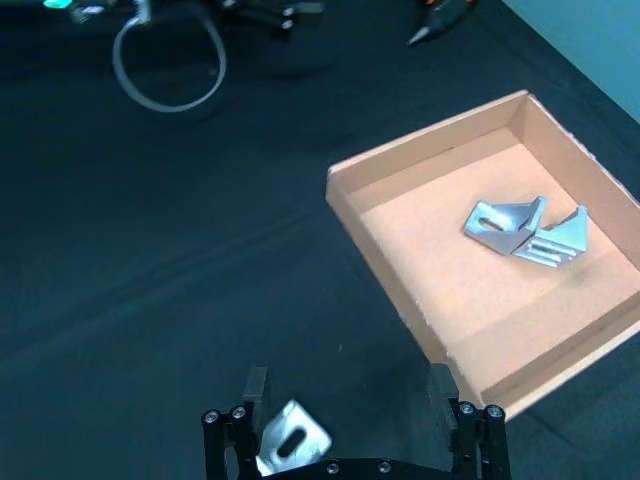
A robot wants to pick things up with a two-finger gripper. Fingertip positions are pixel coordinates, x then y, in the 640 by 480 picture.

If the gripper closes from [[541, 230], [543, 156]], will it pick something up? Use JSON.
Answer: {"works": false, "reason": "finger_hits_object"}

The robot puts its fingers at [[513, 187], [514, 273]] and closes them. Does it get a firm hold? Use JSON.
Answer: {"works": true}

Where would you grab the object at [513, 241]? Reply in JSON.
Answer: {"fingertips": [[517, 197], [559, 276]]}

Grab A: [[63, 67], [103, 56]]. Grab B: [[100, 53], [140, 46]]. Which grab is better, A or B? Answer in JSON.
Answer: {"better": "B", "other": "misses"}

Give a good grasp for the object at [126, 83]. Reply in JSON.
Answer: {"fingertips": [[106, 54], [135, 61]]}

